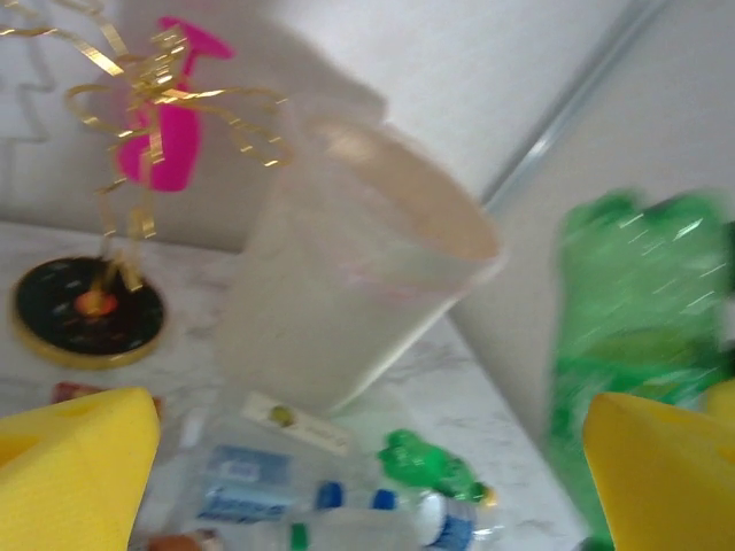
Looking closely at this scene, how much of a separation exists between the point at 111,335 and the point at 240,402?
16.1cm

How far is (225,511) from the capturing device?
15.93 inches

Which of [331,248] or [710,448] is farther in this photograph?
[331,248]

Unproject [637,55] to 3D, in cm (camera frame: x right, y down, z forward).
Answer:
(46.6, -37.3, 76.1)

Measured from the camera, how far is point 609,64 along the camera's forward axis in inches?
30.73

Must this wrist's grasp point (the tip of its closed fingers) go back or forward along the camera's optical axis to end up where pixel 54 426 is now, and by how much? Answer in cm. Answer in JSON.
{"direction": "back", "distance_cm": 2.1}

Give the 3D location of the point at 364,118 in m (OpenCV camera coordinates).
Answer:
(-0.002, -0.196, 0.569)

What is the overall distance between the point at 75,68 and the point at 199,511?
1.547 feet

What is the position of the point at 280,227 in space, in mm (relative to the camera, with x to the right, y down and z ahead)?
(-82, -44, 431)

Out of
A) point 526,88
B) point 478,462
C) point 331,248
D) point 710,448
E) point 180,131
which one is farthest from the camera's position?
point 526,88

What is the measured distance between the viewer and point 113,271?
0.54 m

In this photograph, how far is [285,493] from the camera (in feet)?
1.39

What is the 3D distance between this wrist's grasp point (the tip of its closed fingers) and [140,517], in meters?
0.36

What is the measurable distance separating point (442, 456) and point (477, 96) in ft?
1.83

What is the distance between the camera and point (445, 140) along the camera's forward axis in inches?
30.85

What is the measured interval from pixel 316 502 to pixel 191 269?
372mm

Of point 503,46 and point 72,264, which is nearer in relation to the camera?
point 72,264

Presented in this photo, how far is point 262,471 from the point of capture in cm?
42.4

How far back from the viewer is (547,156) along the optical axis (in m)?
0.87

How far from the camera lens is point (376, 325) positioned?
44.5 centimetres

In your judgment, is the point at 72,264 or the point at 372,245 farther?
the point at 72,264

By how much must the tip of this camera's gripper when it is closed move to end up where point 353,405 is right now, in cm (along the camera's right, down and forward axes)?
(-1.9, 15.4, 53.0)

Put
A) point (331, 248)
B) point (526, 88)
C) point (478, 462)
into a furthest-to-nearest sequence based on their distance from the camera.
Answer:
point (526, 88) > point (478, 462) > point (331, 248)

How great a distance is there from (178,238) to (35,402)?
0.33 metres

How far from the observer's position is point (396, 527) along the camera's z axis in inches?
18.59

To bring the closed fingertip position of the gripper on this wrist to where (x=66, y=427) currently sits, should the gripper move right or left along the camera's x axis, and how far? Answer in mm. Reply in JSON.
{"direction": "left", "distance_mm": 51}

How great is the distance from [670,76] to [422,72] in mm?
415
